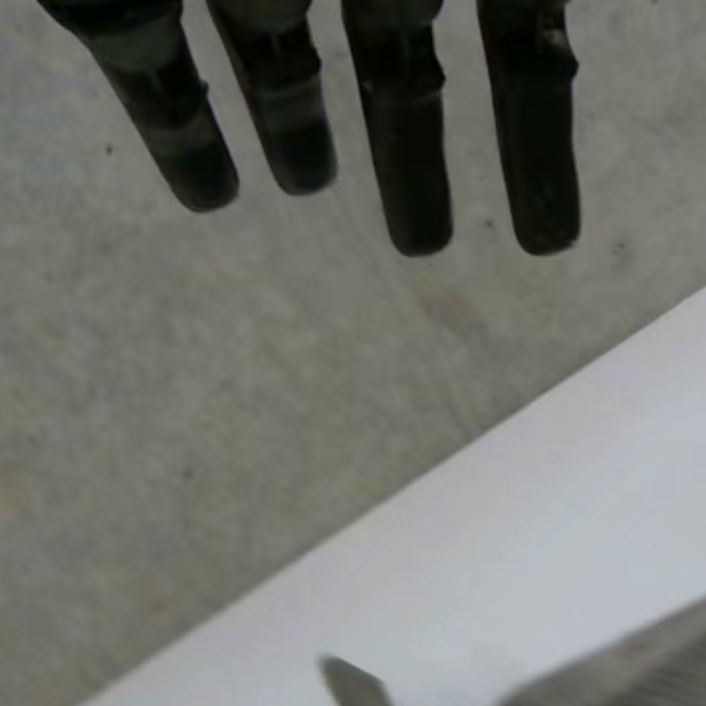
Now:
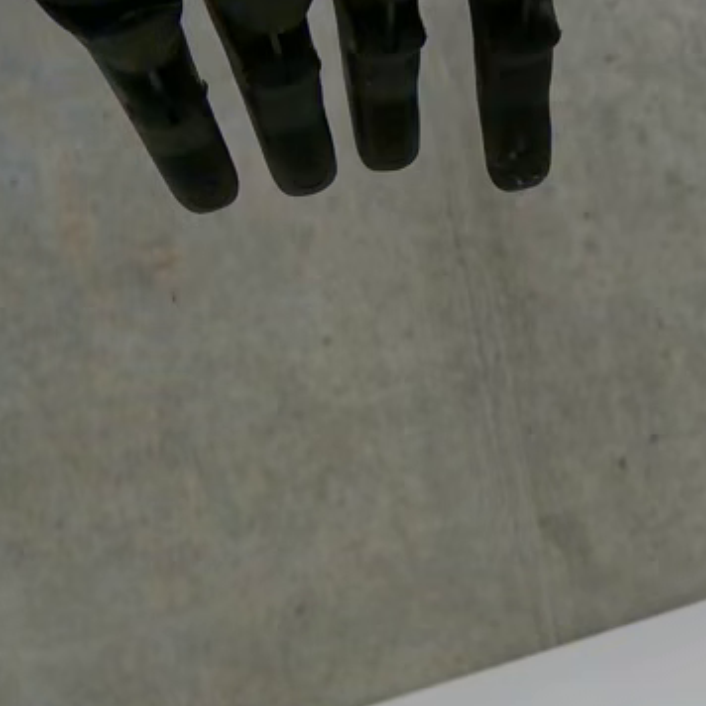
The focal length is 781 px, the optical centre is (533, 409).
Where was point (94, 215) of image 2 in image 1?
[9, 326]
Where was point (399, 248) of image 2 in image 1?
[354, 264]
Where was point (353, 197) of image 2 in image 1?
[289, 223]
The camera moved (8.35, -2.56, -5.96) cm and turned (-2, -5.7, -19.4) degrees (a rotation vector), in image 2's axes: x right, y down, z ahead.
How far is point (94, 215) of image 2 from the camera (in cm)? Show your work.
In image 1: (9, 326)
Lens distortion: small
Corrected for the turn = (9, 326) rotated by (2, 5.7, 19.4) degrees = (168, 155)
Shift in x = 168 - 94 = 74 px
Pixels from centre = 168 - 533 = -365 px
Depth = (focal length * move right - pixels from centre * move ahead) / shift = (781 * 8.35 - (-365) * (-5.96)) / 74 = (6521.35 - 2175.4) / 74 = 4345.95 / 74 = 58.7 cm
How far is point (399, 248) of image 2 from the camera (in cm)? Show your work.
In image 1: (354, 264)
Lens distortion: small
Corrected for the turn = (354, 264) rotated by (2, 5.7, 19.4) degrees = (494, 200)
Shift in x = 494 - 399 = 95 px
Pixels from centre = 494 - 533 = -39 px
Depth = (focal length * move right - pixels from centre * move ahead) / shift = (781 * 8.35 - (-39) * (-5.96)) / 95 = (6521.35 - 232.44) / 95 = 6288.91 / 95 = 66.2 cm
